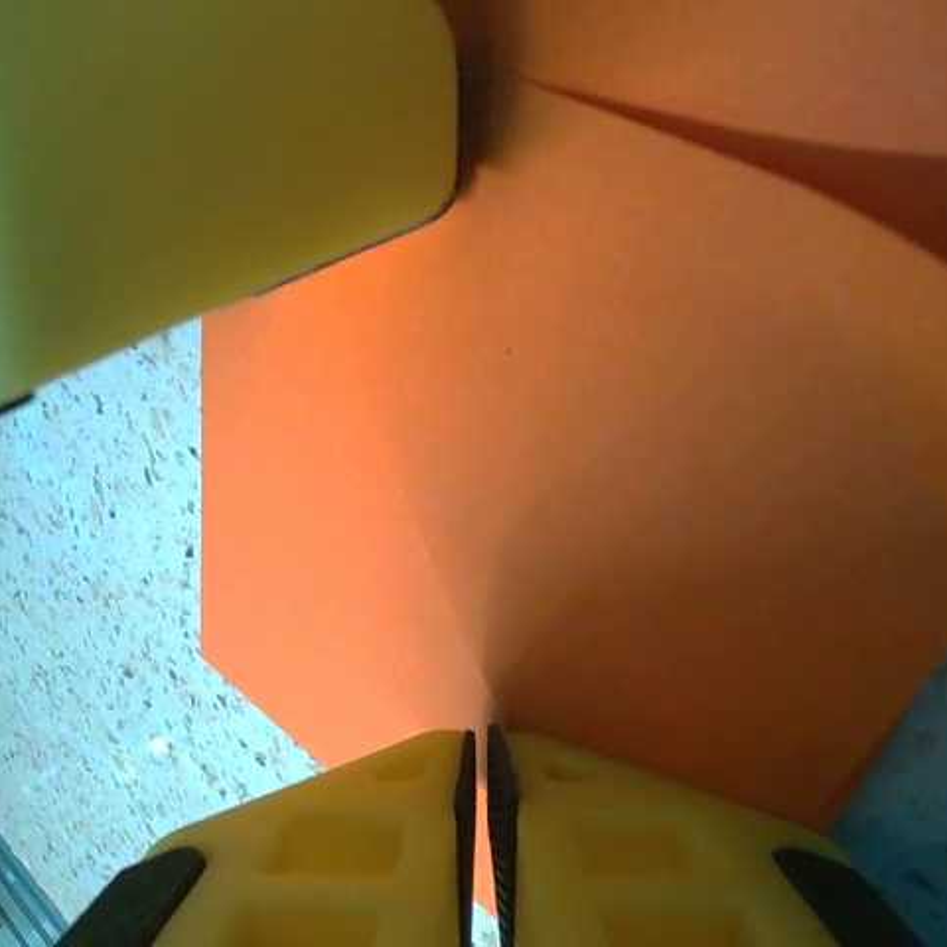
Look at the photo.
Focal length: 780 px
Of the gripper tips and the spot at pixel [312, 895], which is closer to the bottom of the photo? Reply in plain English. The spot at pixel [312, 895] is closer to the bottom edge than the gripper tips.
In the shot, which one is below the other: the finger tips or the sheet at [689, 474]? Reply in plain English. In the shot, the finger tips are below the sheet at [689, 474].
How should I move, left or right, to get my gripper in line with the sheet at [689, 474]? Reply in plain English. Easy: right.
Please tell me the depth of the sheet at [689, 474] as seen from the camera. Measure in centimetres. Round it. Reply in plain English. The sheet at [689, 474] sits about 7 cm away.
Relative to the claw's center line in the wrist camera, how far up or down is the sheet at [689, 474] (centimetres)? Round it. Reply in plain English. The sheet at [689, 474] is 4 cm up.
